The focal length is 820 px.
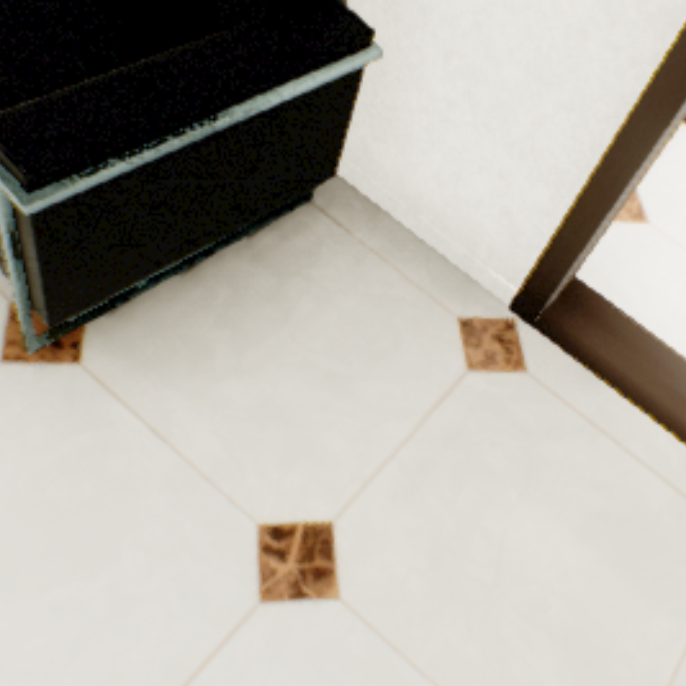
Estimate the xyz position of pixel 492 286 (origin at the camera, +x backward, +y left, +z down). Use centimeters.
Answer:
(-217, -40, -16)

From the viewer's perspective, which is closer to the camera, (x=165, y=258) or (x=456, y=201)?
(x=165, y=258)

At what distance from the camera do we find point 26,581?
160 cm

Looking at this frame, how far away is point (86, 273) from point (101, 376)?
302 mm

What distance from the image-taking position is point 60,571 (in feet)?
5.31

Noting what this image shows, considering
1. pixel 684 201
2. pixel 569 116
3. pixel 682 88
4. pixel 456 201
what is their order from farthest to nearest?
pixel 684 201, pixel 456 201, pixel 569 116, pixel 682 88

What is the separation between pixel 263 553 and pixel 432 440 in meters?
0.47

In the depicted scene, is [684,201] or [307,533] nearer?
[307,533]

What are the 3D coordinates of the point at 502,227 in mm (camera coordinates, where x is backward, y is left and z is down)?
(-2028, -406, -296)

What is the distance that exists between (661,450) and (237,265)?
1.16m

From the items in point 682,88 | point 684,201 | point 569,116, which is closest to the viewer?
point 682,88

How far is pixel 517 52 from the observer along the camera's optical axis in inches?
66.6

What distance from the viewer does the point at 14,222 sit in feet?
4.87

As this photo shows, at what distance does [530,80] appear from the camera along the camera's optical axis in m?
1.71

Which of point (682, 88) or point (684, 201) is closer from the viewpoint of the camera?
point (682, 88)

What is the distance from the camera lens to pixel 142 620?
1.60m

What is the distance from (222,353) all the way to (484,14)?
3.12 ft

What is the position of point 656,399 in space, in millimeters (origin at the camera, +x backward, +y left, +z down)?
(-2093, -821, 142)

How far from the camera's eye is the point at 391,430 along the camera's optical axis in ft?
6.26

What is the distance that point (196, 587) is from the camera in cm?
165

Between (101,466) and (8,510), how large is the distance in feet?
0.60

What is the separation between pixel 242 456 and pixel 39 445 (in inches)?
16.0

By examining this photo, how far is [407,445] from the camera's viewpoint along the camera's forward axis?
74.6 inches
